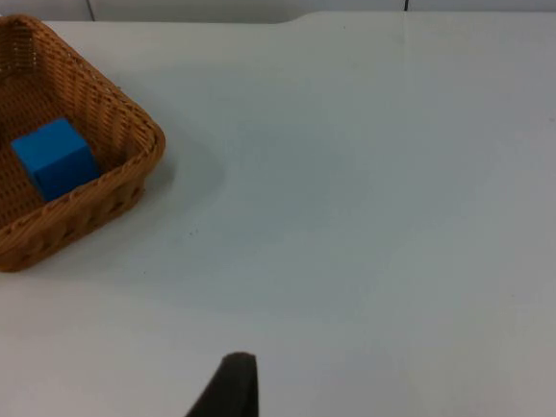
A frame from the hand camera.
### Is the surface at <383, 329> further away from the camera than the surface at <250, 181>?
no

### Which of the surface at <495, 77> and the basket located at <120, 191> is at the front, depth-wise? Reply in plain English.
The basket located at <120, 191> is nearer the lens.

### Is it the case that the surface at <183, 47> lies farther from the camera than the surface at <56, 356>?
yes

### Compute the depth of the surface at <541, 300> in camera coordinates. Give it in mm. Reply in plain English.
Approximately 447 millimeters.

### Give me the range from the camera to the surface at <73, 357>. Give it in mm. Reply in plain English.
Roughly 431 millimeters.

